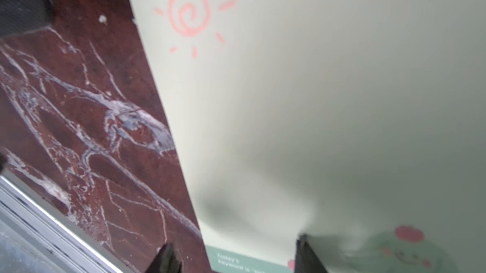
For a straight-on approach to the pale green page at pixel x=386, y=26, what lateral and vertical repositioning does the gripper need first?
Right 31 millimeters, then up 75 millimeters
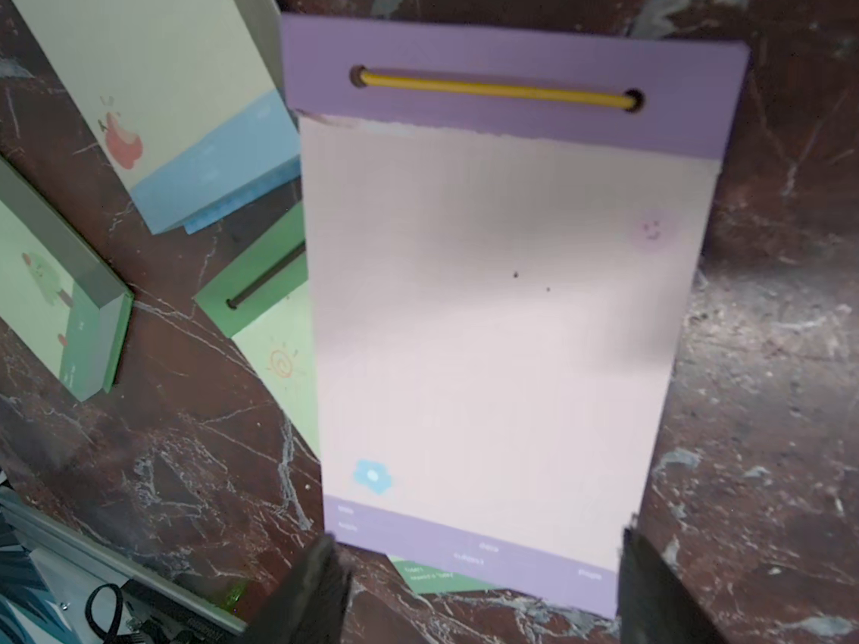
For a straight-on approach to the pink page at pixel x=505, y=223, what lateral and vertical repositioning does the gripper need first?
Right 6 millimeters, then up 45 millimeters
